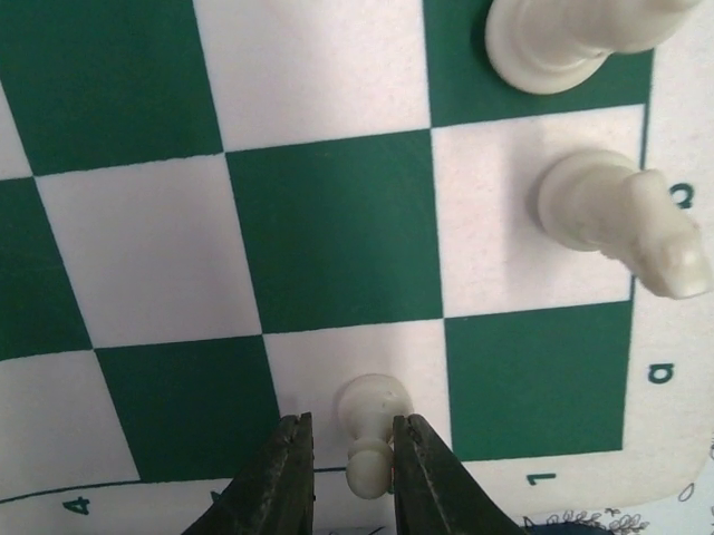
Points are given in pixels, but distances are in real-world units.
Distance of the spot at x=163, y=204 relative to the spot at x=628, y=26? I'd say 77 mm.
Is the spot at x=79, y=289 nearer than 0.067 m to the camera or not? No.
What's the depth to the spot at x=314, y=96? Roughly 83 mm from the viewpoint.
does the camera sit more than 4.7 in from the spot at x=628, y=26 No.
